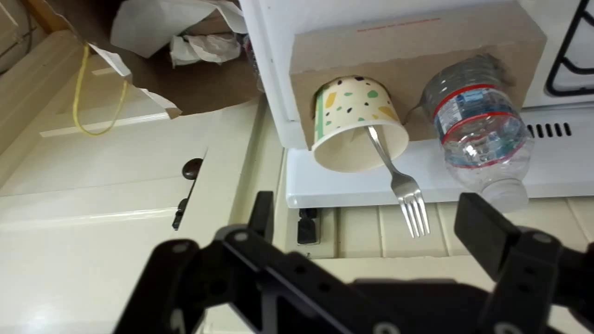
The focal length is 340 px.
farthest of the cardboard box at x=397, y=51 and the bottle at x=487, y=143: the cardboard box
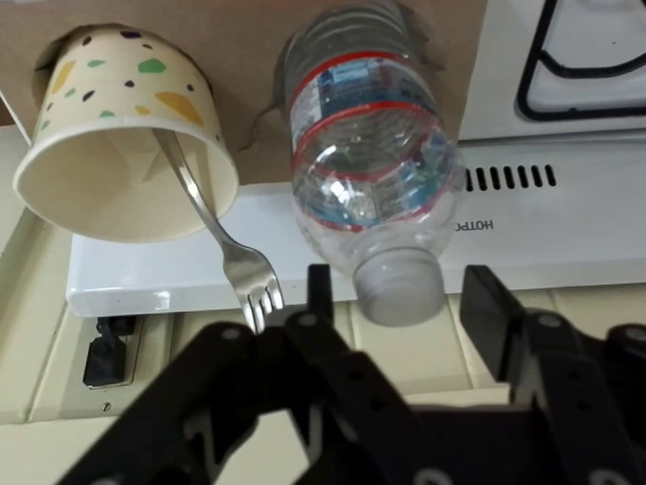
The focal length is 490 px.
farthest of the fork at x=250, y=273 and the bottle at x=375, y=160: the fork
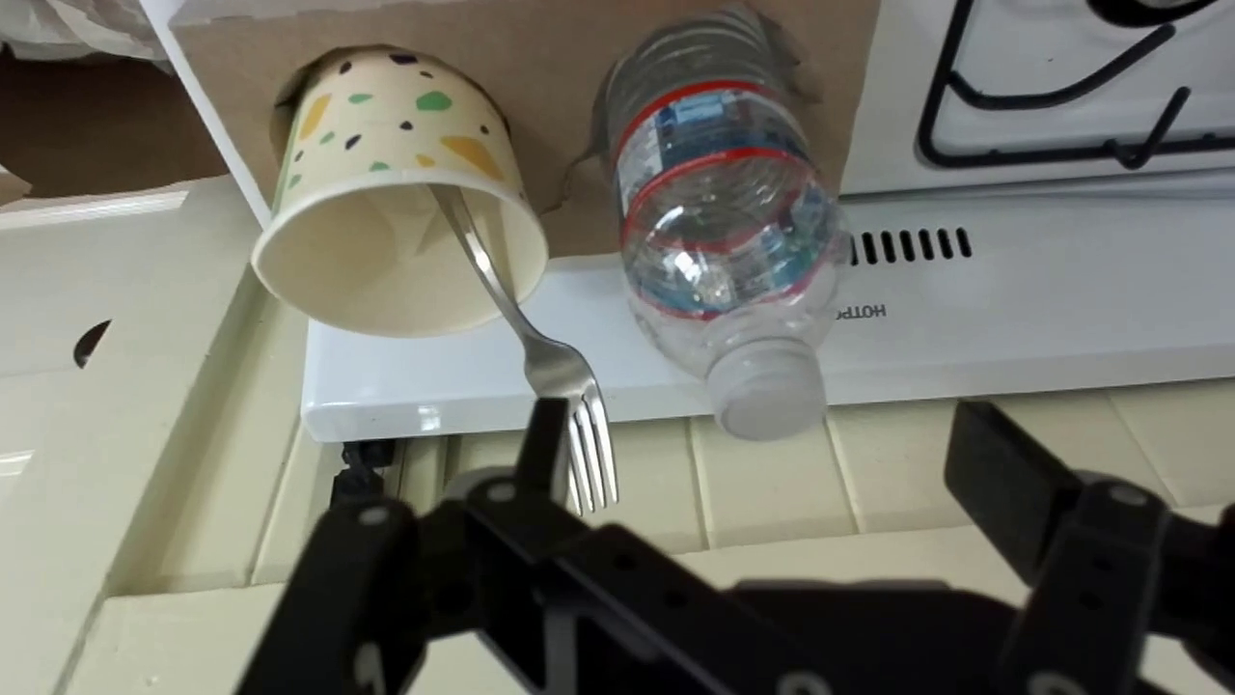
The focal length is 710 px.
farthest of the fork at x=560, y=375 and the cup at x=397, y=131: the fork
